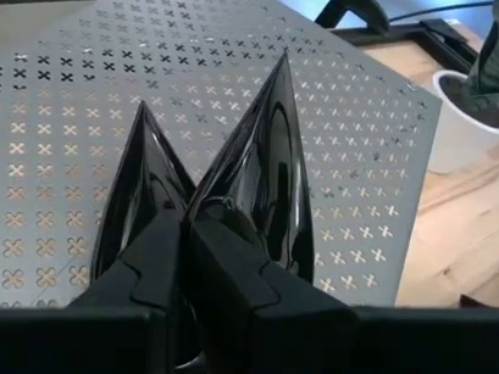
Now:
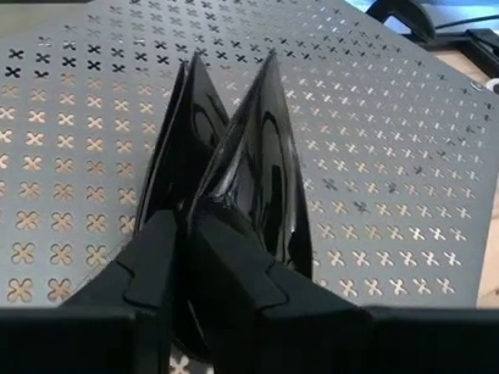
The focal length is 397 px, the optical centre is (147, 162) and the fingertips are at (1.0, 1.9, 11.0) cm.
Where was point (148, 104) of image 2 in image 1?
[117, 110]
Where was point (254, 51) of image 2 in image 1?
[213, 55]
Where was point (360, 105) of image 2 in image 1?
[301, 112]
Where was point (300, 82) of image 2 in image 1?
[255, 81]
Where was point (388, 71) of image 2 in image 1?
[329, 76]
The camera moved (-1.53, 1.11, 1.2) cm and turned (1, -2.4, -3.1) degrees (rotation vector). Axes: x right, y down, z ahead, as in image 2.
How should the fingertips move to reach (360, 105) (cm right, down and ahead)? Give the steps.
Same point in image 1: (301, 112)
Lens distortion: small
Without the rotation = (301, 112) rotated by (-1, 2.4, 3.1) degrees = (322, 127)
Disparity in x = 322 - 360 = -38 px
Pixels from centre = 322 - 147 = 175 px
Depth = (focal length * move right - pixels from centre * move ahead) / disparity = (397 * (-1.53) - 175 * 1.2) / (-38) = (-607.41 - 210) / (-38) = -817.41 / (-38) = 21.5 cm
Right of the camera = (x - centre x) * depth / focal length = (360 - 147) * 21.5 / 397 = 11.5 cm
Down from the camera = (y - centre y) * depth / focal length = (105 - 162) * 21.5 / 397 = -3.1 cm
From the fingertips = (right, down, depth) - fingertips = (11.5, -3.1, 21.5) - (1.0, 1.9, 11.0) = (10.5, -5.0, 10.5) cm
Would the fingertips close on that exact spot? no
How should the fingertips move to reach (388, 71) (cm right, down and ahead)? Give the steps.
Same point in image 1: (329, 76)
Lens distortion: small
Without the rotation = (329, 76) rotated by (-1, 2.4, 3.1) degrees = (353, 92)
Disparity in x = 353 - 388 = -35 px
Pixels from centre = 353 - 147 = 206 px
Depth = (focal length * move right - pixels from centre * move ahead) / disparity = (397 * (-1.53) - 206 * 1.2) / (-35) = (-607.41 - 247.2) / (-35) = -854.61 / (-35) = 24.4 cm
Right of the camera ~ 15.0 cm
Down from the camera ~ -5.7 cm
From the fingertips = (right, down, depth) - fingertips = (15.0, -5.7, 24.4) - (1.0, 1.9, 11.0) = (14.0, -7.6, 13.4) cm
Would the fingertips close on that exact spot? no
